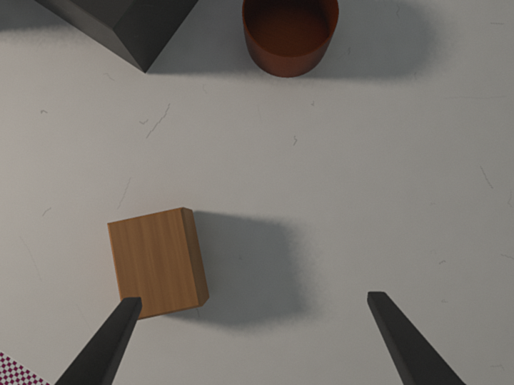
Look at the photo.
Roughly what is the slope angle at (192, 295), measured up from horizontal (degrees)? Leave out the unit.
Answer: 0
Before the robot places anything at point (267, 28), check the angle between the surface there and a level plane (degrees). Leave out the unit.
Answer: 0
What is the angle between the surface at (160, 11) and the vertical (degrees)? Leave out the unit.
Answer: 0
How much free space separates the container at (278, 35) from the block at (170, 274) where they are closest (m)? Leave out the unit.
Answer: 0.100
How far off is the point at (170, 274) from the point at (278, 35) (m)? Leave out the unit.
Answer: 0.164
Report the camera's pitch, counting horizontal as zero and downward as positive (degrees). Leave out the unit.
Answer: 84
